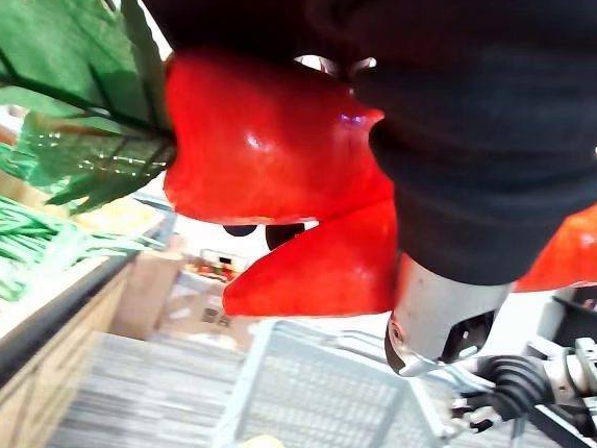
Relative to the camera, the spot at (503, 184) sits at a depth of 5.8 cm.
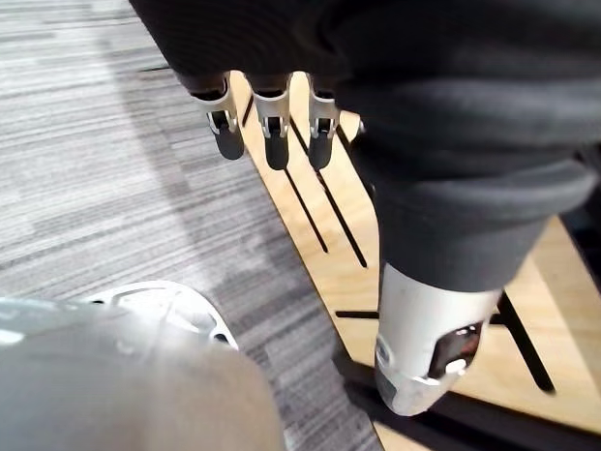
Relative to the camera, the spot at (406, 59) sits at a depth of 4.9 cm.
